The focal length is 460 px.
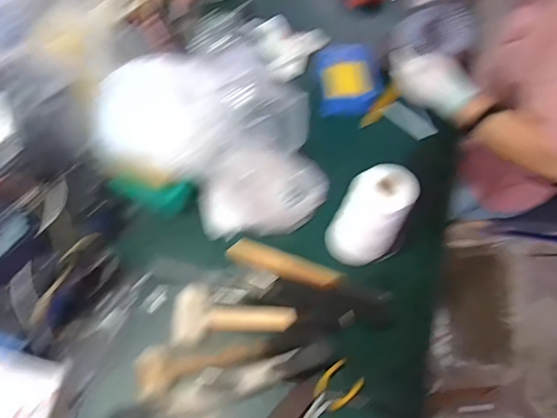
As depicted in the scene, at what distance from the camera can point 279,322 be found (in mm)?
701

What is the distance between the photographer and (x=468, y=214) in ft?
4.00

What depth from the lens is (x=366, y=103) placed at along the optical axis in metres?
0.95

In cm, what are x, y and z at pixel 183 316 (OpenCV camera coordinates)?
(-13.9, 15.7, 66.6)

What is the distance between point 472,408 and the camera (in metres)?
1.40

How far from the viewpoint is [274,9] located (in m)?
1.19

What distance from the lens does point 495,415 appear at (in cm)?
141.8

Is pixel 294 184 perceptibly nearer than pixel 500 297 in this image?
Yes

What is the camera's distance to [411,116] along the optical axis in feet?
3.16

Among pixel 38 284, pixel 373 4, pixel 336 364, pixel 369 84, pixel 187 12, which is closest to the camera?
pixel 38 284

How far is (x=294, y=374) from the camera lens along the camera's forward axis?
25.68 inches

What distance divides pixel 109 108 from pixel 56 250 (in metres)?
0.24

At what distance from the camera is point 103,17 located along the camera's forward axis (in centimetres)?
83.3

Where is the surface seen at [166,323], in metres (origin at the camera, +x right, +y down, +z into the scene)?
(-0.177, 0.180, 0.710)

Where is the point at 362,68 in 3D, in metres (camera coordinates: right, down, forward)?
(0.171, -0.285, 0.935)

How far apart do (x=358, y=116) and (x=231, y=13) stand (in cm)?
41.5

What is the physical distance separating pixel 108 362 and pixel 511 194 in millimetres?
999

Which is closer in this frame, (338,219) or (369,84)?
(338,219)

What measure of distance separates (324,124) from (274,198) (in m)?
0.31

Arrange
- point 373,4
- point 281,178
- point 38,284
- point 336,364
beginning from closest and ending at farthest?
point 38,284
point 336,364
point 281,178
point 373,4

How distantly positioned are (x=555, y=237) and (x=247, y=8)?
97.5 cm

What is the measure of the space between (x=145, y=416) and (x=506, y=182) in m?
0.97
